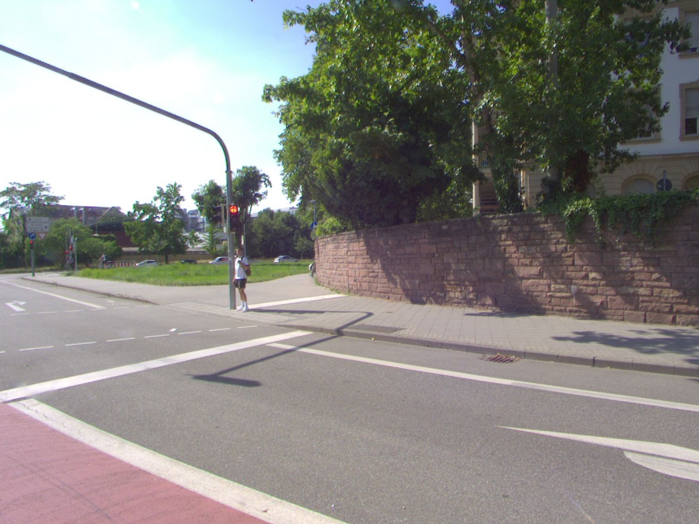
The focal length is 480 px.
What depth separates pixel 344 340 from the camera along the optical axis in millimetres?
9429

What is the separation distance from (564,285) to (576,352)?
3663mm

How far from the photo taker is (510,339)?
28.2ft

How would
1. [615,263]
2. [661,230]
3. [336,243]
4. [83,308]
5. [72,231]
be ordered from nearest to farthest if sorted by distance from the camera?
[661,230]
[615,263]
[83,308]
[336,243]
[72,231]

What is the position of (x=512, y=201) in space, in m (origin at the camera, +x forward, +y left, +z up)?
(12.49, -4.33, 1.54)

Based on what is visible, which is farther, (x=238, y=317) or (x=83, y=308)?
(x=83, y=308)

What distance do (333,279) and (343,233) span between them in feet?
9.26

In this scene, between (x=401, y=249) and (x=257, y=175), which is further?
(x=257, y=175)

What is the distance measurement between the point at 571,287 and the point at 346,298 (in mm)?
8004

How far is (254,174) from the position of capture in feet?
175

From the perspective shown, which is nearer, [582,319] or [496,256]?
[582,319]

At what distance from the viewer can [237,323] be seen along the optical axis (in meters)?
12.2

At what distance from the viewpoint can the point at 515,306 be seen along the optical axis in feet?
38.1

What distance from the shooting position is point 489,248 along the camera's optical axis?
39.8ft

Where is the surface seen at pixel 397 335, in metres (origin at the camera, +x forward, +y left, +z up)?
(9.28, -0.94, -1.38)

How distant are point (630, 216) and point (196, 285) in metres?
20.1

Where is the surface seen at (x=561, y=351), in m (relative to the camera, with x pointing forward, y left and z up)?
(7.55, -3.41, -1.37)

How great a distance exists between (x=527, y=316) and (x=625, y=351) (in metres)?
3.70

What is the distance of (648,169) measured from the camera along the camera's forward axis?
84.7 feet

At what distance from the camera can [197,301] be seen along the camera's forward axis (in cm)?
1773

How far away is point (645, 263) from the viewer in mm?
9435

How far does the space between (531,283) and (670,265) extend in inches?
114

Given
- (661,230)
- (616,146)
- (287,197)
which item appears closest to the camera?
(661,230)
